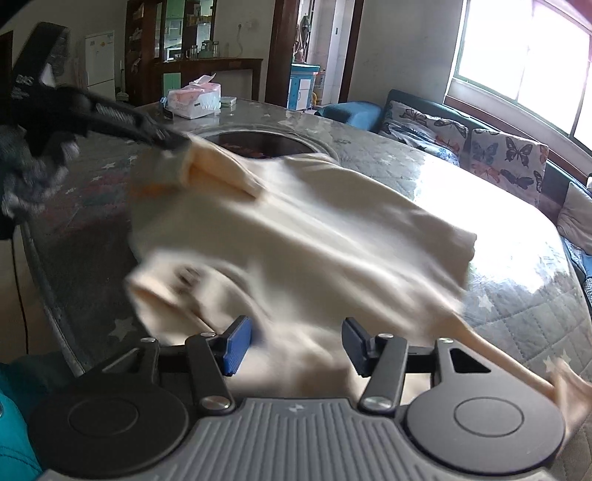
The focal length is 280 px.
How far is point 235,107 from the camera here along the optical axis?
0.67 meters

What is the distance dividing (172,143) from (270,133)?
33.0 centimetres

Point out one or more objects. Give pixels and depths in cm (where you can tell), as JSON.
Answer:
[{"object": "table", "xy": [518, 296], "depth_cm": 23.5}, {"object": "cream fabric garment", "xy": [296, 229]}]

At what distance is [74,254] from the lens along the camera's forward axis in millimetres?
204

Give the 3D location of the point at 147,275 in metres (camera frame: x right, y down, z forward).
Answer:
(-0.093, 0.012, 0.153)

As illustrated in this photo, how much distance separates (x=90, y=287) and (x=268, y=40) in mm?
2748

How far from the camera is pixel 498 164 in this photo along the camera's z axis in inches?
55.14

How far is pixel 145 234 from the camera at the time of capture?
0.716 ft

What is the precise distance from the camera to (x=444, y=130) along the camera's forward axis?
1538 mm

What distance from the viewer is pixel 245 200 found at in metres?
0.21

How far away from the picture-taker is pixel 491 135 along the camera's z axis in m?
1.38

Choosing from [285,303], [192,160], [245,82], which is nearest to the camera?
[285,303]

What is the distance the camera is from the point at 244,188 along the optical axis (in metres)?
0.22

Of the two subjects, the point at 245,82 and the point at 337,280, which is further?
the point at 245,82

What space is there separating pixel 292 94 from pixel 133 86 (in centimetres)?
264.2

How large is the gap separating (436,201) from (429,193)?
1.00 inches

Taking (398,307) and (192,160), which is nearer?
(398,307)

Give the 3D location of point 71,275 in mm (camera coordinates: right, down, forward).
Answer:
(-203, 17, 185)
